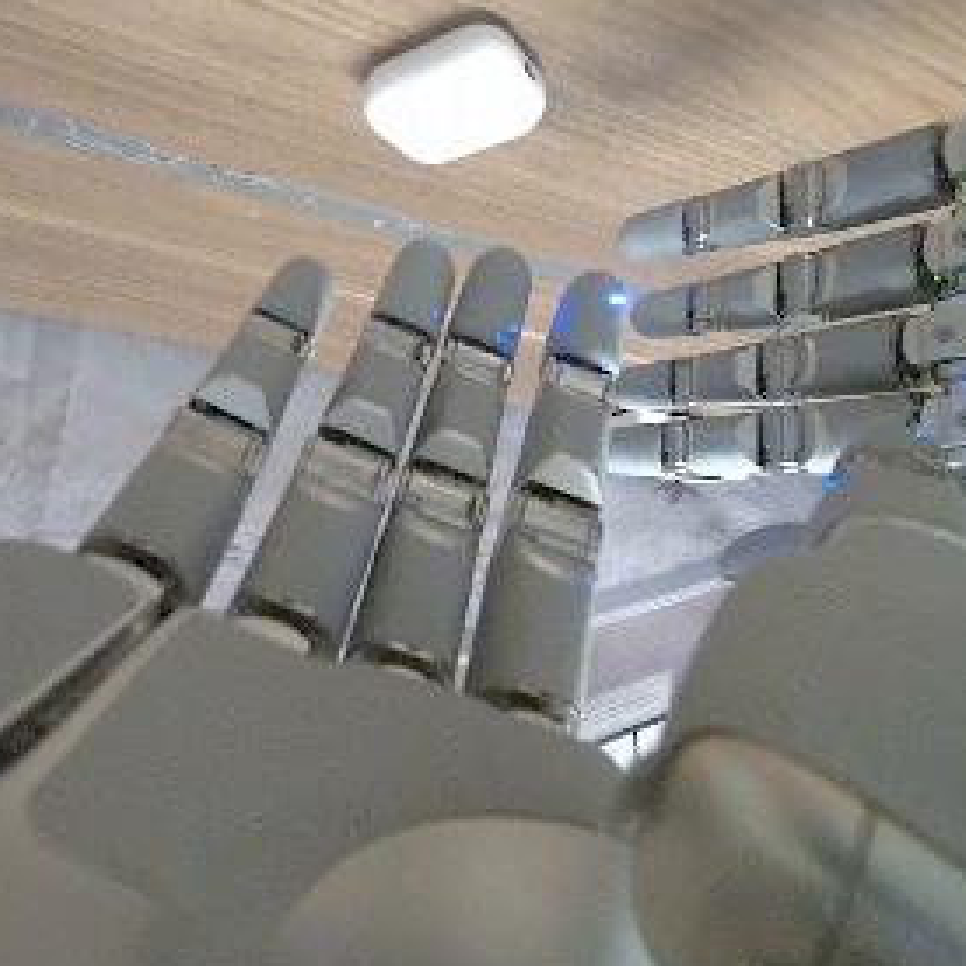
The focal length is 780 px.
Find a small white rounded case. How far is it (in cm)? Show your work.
Position in the image: (456, 89)
Edge pixels: (366, 125), (538, 56)
Span in pixels = √((538 − 366)² + (125 − 56)²) = 185 px
Actual span ≈ 6.1 cm
Distance = focal length × actual span / span in pixels = 780 × 6.1 / 185 = 25.7 cm
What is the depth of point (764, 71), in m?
0.27
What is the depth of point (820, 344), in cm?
21.3
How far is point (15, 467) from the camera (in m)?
0.53
